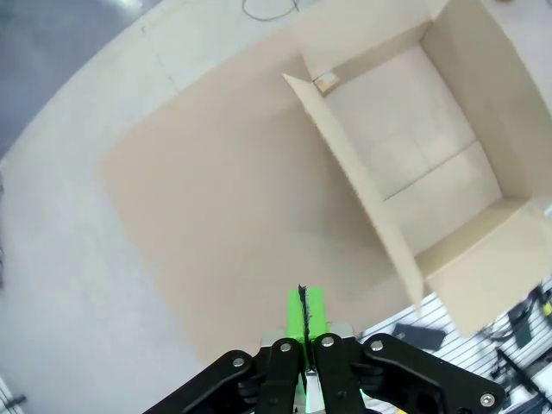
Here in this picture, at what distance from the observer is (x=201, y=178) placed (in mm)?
592

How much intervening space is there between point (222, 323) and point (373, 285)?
315 mm

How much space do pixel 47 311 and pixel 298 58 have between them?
2.297 m

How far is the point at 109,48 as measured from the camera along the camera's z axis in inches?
59.86

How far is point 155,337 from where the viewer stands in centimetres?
157.1

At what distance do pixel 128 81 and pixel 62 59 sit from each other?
2.258 ft

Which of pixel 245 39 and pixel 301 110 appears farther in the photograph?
pixel 245 39

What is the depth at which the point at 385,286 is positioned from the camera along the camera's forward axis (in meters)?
0.557

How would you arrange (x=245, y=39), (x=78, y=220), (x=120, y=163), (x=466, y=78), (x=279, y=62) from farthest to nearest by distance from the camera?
1. (x=78, y=220)
2. (x=245, y=39)
3. (x=120, y=163)
4. (x=279, y=62)
5. (x=466, y=78)

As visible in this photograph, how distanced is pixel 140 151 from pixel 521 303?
1.042 m

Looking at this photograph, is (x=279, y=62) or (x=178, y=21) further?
(x=178, y=21)

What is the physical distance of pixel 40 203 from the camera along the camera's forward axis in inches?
65.97

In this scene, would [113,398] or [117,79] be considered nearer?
[117,79]

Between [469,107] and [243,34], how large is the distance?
125.4 centimetres

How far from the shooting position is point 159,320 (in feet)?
5.103

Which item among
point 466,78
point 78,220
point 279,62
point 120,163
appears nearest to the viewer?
point 466,78

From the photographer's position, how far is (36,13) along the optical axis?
5.274ft

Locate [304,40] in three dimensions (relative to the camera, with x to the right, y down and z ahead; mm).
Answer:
(42, -225, 375)

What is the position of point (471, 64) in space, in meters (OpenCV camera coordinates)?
(0.327, -0.240, 0.402)

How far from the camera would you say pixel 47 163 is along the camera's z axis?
5.394 ft

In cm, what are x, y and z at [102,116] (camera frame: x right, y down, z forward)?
(-97.7, -53.0, 155.0)

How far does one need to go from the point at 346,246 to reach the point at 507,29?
0.611 meters

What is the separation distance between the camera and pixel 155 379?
1.609 meters
